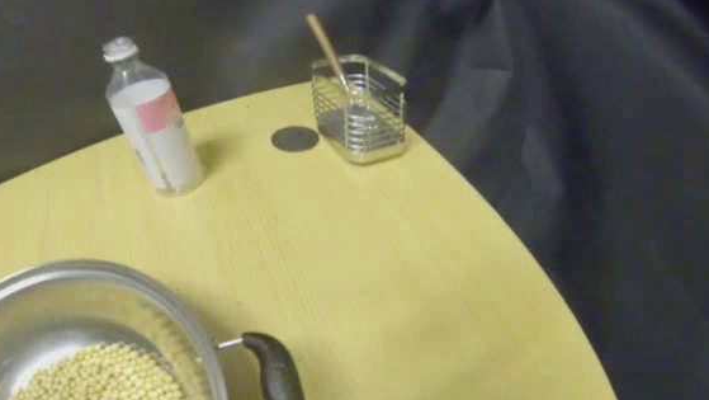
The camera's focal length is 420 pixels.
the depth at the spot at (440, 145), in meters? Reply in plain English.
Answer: Looking through the camera, the spot at (440, 145) is about 0.809m away.
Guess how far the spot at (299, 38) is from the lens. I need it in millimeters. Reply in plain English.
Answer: The spot at (299, 38) lies at roughly 531mm from the camera.
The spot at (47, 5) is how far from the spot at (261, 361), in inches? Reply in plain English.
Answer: The direct distance between the spot at (261, 361) and the spot at (47, 5) works out to 18.6in.
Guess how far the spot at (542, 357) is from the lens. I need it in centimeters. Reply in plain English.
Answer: The camera is separated from the spot at (542, 357) by 27.9cm.
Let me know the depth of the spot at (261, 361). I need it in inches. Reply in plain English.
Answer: The z-distance from the camera to the spot at (261, 361) is 7.7in.
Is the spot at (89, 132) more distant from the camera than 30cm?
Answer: Yes
